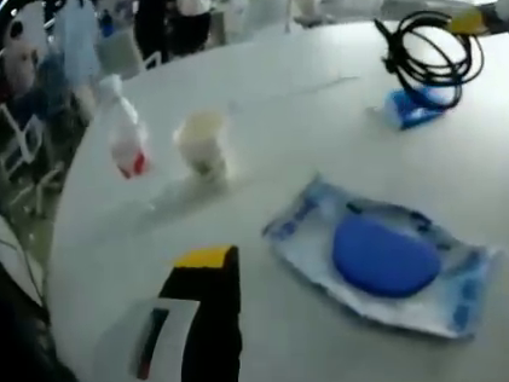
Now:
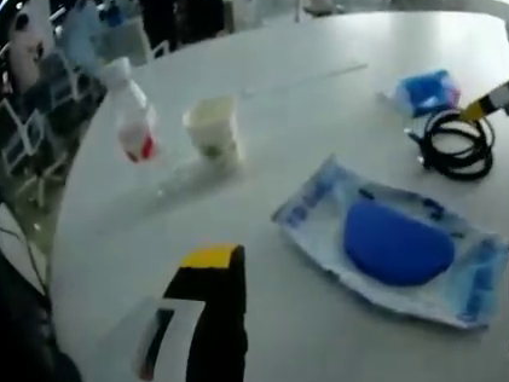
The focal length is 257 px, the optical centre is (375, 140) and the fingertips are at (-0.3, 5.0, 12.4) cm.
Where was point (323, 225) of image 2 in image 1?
[311, 239]
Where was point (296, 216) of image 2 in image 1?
[285, 231]
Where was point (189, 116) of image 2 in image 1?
[179, 133]
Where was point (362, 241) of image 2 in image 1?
[349, 254]
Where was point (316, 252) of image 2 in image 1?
[304, 265]
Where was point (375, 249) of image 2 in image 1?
[362, 262]
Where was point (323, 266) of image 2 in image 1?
[311, 279]
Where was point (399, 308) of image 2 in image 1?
[387, 320]
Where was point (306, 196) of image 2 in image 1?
[294, 211]
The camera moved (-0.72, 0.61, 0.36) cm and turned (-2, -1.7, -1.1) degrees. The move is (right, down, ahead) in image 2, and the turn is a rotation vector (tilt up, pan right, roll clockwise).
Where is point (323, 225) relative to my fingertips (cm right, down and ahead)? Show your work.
Same point in image 1: (311, 239)
Lens distortion: small
Without the rotation = (311, 239) rotated by (2, 1.7, 1.1) degrees = (318, 227)
Shift in x = 318 - 323 = -5 px, too small to triangulate
Depth ≈ 22.7 cm
Right of the camera ≈ -4.9 cm
Down from the camera ≈ 7.9 cm
From the fingertips = (right, down, depth) - fingertips = (-4.9, 7.9, 22.7) - (-0.3, 5.0, 12.4) = (-4.6, 2.9, 10.3) cm
Would the fingertips close on that exact spot? no
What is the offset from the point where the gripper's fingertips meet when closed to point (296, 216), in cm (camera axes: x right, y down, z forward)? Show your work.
Same point in image 1: (285, 231)
Lens distortion: too large to triangulate
Depth ≈ 22.6 cm
Right of the camera ≈ -7.5 cm
Down from the camera ≈ 7.2 cm
From the fingertips = (right, down, depth) - fingertips = (-7.5, 7.2, 22.6) - (-0.3, 5.0, 12.4) = (-7.2, 2.2, 10.2) cm
Would the fingertips close on that exact spot? no
